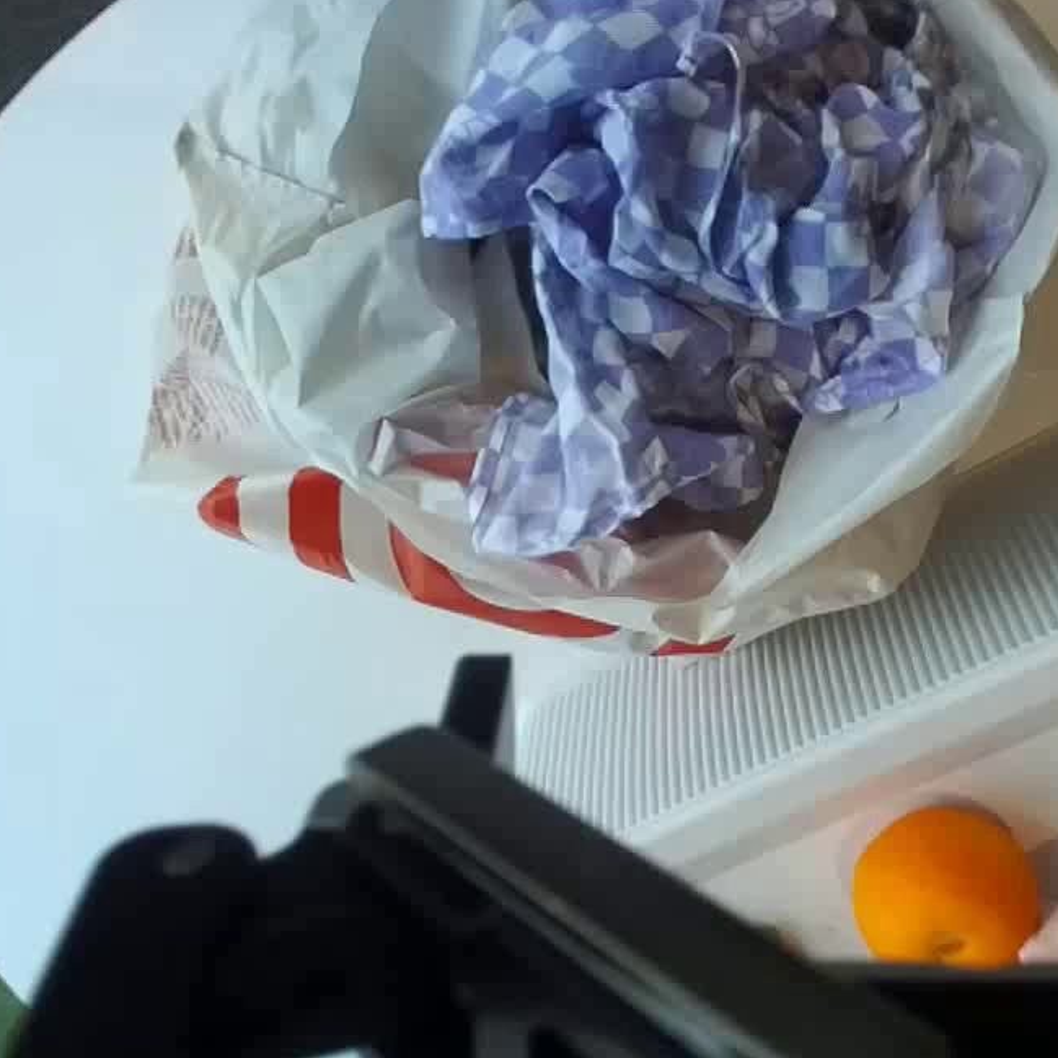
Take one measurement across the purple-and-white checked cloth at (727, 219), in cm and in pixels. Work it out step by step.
True size ≈ 17.8 cm
Endpoints: (531, 251), (1030, 171)
Size in the image = √((1030 - 531)² + (251 - 171)²) = 505 px
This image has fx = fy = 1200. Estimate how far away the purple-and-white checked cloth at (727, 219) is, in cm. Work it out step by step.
Depth = focal length · true size / size in the image = 1200 · 17.8 / 505 = 42.3 cm
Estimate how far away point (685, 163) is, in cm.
39.8
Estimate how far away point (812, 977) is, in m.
0.084
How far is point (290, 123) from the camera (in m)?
0.448
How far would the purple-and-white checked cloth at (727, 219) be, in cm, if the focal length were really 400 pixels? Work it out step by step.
Depth = focal length · true size / size in the image = 400 · 17.8 / 505 = 14.1 cm
